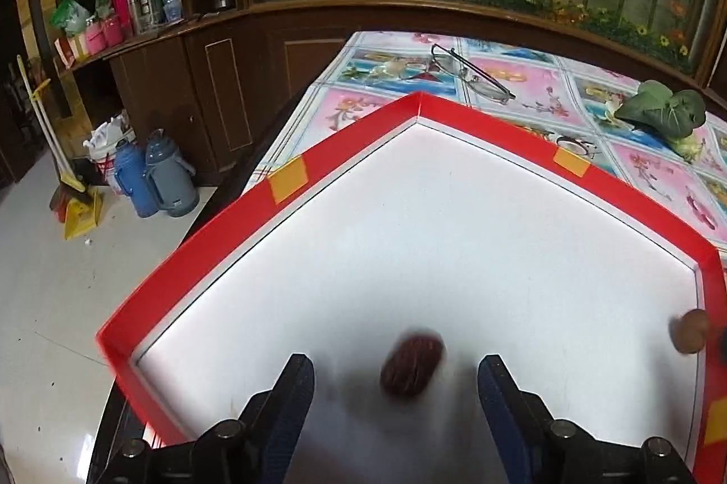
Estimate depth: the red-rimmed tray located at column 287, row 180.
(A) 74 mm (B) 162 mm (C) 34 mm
B
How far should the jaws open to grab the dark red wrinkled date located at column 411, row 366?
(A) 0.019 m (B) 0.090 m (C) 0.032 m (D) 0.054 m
A
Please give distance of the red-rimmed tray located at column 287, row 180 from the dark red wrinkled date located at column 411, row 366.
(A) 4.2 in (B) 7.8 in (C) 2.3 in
A
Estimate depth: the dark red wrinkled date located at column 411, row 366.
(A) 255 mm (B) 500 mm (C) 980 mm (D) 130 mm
D
